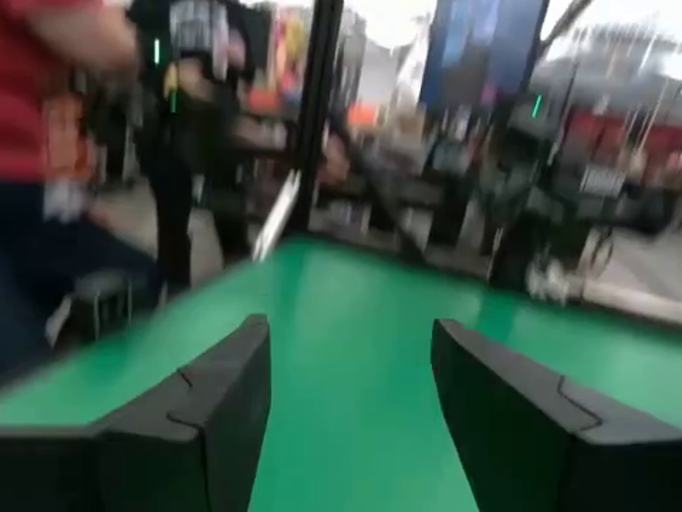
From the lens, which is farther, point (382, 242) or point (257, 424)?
point (382, 242)

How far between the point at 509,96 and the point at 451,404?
1.980 ft

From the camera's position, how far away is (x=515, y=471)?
0.071m

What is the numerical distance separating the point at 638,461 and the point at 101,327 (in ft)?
1.488

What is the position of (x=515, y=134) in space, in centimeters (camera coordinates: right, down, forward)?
(21.3, -14.9, 57.9)

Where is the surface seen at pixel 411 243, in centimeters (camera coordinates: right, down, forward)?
(12.6, -2.2, 84.7)

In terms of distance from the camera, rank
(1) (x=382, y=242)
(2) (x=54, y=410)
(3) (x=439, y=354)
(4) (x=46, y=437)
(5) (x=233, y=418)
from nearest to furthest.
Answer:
(4) (x=46, y=437) < (5) (x=233, y=418) < (3) (x=439, y=354) < (2) (x=54, y=410) < (1) (x=382, y=242)

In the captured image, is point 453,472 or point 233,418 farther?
point 453,472

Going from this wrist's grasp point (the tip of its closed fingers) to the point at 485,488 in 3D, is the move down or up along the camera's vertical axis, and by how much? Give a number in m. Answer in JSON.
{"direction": "down", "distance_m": 0.022}

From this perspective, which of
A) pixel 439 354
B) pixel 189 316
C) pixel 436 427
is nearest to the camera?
pixel 439 354

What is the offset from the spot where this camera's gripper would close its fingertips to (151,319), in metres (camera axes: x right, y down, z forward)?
(-0.210, 0.050, 0.378)

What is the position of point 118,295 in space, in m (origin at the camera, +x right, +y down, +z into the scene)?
(-0.215, 0.038, 0.431)

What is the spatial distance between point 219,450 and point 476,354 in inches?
1.86

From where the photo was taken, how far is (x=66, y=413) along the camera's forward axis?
0.333m

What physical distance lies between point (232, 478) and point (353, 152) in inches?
30.30

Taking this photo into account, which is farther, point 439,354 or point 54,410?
point 54,410

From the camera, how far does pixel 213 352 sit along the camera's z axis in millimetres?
84

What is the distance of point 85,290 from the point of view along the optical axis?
40.6 centimetres

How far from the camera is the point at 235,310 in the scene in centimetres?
54.0

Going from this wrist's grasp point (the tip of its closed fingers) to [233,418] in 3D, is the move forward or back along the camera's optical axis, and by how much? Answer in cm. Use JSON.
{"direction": "back", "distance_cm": 3.8}

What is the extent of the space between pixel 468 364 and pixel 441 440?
0.337m

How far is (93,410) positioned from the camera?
0.340 metres

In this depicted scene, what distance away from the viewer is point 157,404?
63mm

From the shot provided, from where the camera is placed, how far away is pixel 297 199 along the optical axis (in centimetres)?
78.9

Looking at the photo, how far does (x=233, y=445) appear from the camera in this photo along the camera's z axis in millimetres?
72

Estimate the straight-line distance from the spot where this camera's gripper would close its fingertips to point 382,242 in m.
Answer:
0.768
